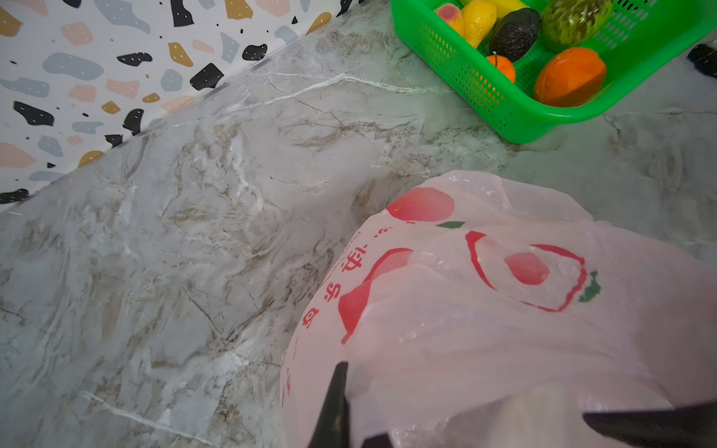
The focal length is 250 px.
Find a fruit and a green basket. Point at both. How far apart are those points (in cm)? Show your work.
Fruit: at (514, 38), depth ~ 34.3 cm
Green basket: at (651, 30), depth ~ 32.5 cm
Difference in the image plane ~ 16.4 cm
Depth difference = 34.3 - 32.5 = 1.8 cm
Straight-line distance = sqrt(difference in the image plane**2 + depth difference**2) = sqrt(16.4**2 + 1.8**2) = 16.5 cm
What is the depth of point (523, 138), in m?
0.33
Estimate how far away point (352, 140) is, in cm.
39.2
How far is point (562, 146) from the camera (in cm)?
34.7
